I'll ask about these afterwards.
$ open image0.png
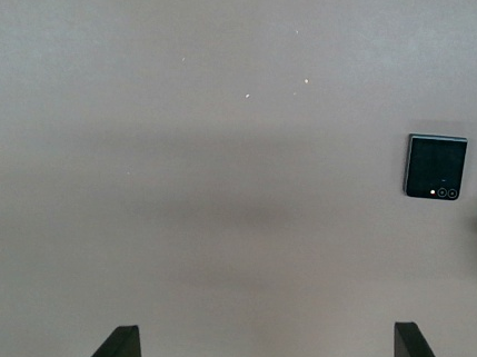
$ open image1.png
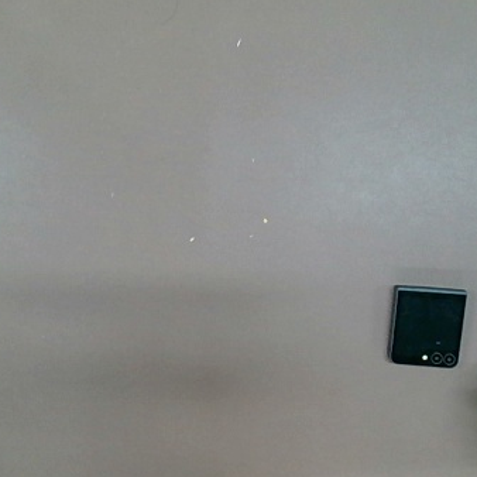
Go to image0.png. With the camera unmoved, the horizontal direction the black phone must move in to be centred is left.
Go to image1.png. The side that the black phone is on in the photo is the right.
